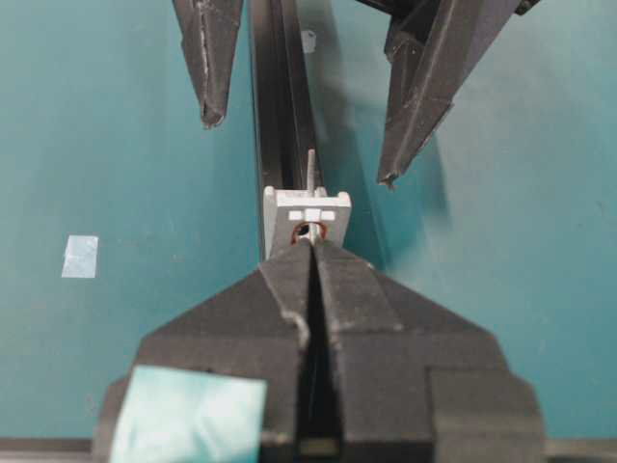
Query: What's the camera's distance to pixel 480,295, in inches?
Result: about 9.0 in
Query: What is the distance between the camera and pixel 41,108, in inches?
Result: about 10.1 in
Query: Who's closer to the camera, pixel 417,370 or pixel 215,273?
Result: pixel 417,370
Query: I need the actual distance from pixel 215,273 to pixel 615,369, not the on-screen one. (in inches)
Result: about 5.6 in
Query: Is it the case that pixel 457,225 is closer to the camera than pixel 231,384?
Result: no
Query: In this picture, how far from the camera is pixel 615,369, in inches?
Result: about 8.5 in
